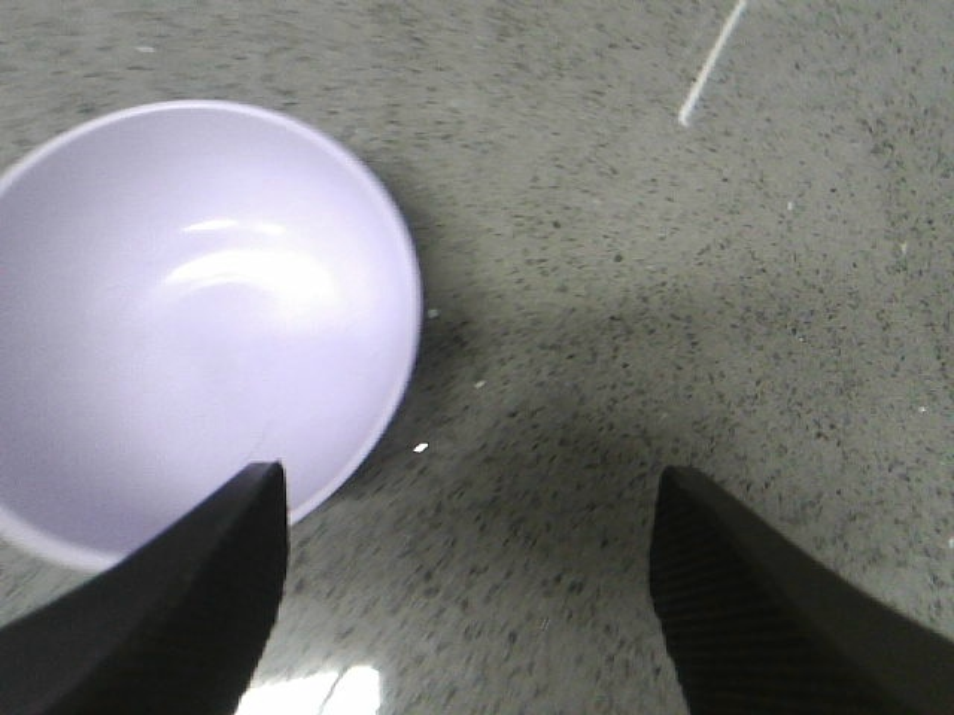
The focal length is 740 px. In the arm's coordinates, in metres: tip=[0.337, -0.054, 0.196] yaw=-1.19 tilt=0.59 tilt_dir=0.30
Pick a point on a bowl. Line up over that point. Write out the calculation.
Bowl: at (210, 282)
Going straight down, the gripper lands at: (446, 506)
Error right in the picture ~ -0.084 m
Error up in the picture ~ 0.076 m
Picture right, in the arm's axes = (cos(yaw), sin(yaw)) = (cos(-1.19), sin(-1.19)) = (0.372, -0.928)
Picture up, in the arm's axes = (-sin(yaw), cos(yaw)) = (0.928, 0.372)
Move = error right * picture right + error up * picture up = -0.084 * (0.372, -0.928) + 0.076 * (0.928, 0.372) = (0.039, 0.106) m
Target = tip + move = (0.337, -0.054) + (0.039, 0.106) = (0.376, 0.052) m
Distance to move = sqrt(0.039**2 + 0.106**2) = 0.113 m
Lined up already (within 0.02 m)? 0.113 >= 0.02, so no
